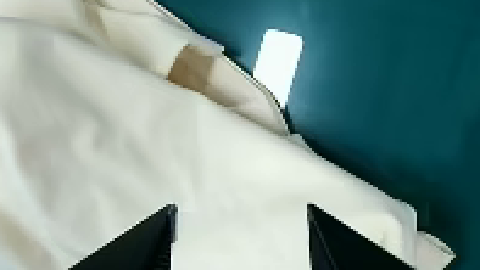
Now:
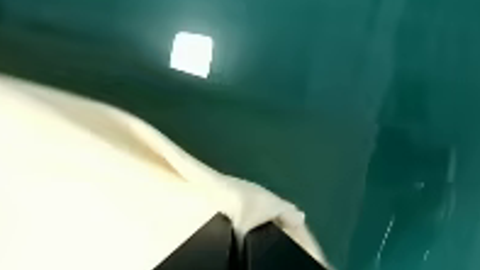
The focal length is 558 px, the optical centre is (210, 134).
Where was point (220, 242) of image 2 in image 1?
on the gripper
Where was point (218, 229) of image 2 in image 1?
on the gripper
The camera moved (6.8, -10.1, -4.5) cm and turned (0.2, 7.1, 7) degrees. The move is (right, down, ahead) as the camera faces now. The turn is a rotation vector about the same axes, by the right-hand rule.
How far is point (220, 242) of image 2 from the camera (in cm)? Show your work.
Match in image 1: it moves with the camera, so can't triangulate
Depth by eye ≈ 13.6 cm
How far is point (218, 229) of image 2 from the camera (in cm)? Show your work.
Match in image 1: it moves with the camera, so can't triangulate
Depth by eye ≈ 14.3 cm
